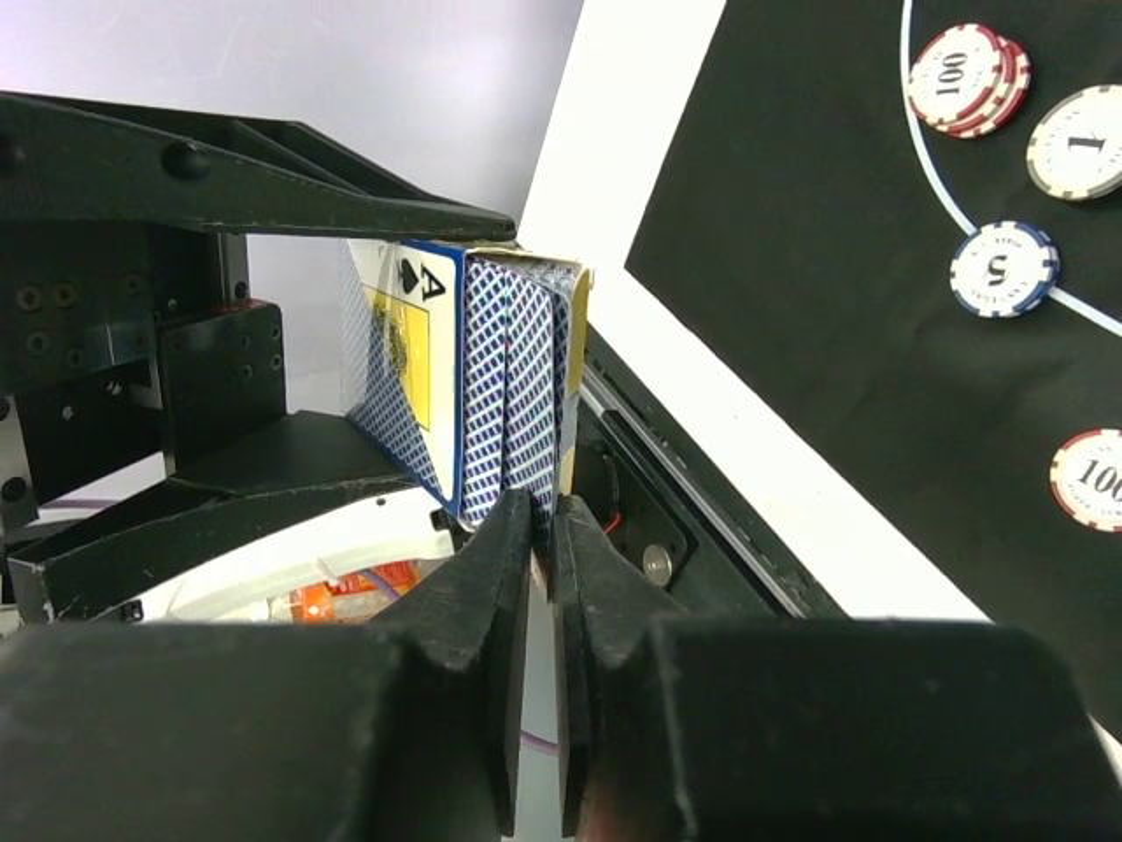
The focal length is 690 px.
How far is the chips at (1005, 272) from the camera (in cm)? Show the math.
Actual size ~ 4.0 cm
Edge pixels: (970, 237), (1037, 304)
Apparent size = sqrt((1037 - 970)**2 + (304 - 237)**2) = 95 px
Distance from the camera = focal length * actual size / apparent size = 690 * 4.0 / 95 = 29.1 cm
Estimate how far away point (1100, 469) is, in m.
0.269
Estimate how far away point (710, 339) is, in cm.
45.1
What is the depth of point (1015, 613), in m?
0.300
